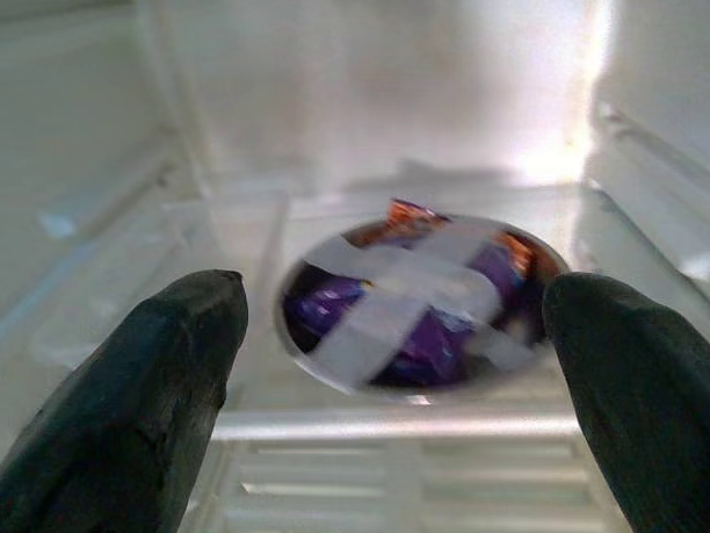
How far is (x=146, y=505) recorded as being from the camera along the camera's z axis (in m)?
0.063

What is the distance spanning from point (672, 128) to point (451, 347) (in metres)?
0.192

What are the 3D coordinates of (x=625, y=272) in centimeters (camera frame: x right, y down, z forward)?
(18.7, 0.4, 32.3)

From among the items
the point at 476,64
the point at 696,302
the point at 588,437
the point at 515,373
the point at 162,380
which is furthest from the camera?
the point at 476,64

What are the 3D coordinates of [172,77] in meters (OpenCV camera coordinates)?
(-0.142, -0.147, 0.366)

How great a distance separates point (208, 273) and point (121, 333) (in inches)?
1.17

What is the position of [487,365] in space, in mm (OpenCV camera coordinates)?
(52, 39, 184)

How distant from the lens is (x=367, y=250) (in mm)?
249

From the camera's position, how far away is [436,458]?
0.343 meters

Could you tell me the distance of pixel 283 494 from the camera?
347 mm

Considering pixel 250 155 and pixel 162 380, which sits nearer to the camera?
pixel 162 380

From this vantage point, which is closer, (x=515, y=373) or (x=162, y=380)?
(x=162, y=380)

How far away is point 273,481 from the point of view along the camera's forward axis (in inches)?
14.05

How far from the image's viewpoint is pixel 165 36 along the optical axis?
357mm

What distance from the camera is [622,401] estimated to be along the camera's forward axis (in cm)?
7.2

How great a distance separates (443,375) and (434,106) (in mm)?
235

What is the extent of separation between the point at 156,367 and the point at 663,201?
302mm

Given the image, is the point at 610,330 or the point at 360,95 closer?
the point at 610,330

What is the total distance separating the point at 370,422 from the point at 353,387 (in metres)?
0.015

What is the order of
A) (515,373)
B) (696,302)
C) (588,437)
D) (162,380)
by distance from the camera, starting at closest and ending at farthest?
(162,380)
(588,437)
(515,373)
(696,302)

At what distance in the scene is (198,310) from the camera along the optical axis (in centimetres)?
7.6

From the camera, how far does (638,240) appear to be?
307 mm

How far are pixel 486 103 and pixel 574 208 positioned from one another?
112mm
